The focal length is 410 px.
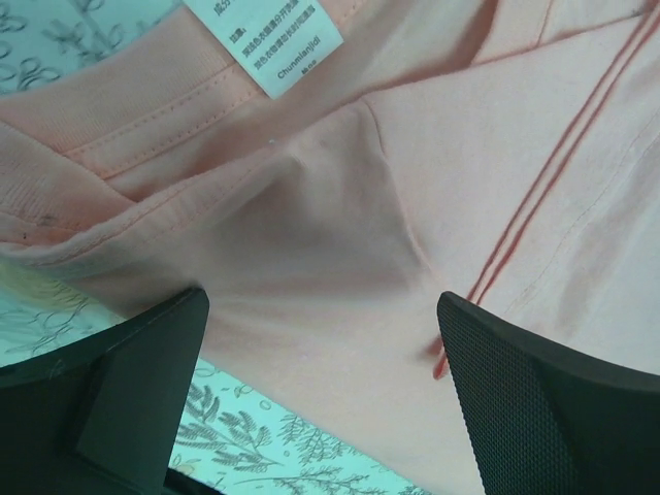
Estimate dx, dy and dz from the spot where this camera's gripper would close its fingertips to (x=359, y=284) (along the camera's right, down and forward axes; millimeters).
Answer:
(16, -5, 13)

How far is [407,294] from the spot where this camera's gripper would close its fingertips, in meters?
0.045

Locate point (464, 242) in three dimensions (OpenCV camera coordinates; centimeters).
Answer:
(6.0, -0.4, 17.1)

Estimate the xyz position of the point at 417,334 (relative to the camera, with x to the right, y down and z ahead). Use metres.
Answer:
(0.045, 0.039, 0.190)

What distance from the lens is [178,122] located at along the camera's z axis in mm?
117

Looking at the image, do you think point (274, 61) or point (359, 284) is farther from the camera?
point (359, 284)

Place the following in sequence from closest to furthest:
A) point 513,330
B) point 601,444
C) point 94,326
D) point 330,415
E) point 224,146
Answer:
point 601,444 → point 513,330 → point 224,146 → point 94,326 → point 330,415

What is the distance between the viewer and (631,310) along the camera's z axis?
232 millimetres

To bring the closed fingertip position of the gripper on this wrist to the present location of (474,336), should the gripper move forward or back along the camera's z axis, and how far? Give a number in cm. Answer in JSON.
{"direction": "back", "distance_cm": 3.6}

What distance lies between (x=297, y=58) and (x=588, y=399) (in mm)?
107

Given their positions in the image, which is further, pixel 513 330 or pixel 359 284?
pixel 359 284

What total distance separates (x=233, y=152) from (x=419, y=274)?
9.0 centimetres

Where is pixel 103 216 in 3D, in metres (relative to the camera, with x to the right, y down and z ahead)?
(-0.066, -0.011, 0.121)

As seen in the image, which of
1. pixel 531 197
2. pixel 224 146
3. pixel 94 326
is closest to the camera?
pixel 224 146

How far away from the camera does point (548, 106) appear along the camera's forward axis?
0.489 ft

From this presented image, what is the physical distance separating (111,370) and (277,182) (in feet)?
0.231

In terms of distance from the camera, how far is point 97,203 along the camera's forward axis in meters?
0.119

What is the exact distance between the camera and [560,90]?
5.77 inches

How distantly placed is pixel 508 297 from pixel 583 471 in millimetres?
138

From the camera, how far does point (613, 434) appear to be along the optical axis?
0.060 meters

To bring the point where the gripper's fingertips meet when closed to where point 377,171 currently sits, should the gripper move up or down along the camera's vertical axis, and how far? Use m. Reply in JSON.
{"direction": "up", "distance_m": 0.045}

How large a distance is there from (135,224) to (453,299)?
0.335 ft

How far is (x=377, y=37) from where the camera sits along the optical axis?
0.118 meters

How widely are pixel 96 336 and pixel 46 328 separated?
64 mm

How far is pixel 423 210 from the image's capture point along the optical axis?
155 millimetres

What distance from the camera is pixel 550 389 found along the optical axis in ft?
0.249

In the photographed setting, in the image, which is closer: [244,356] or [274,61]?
[274,61]
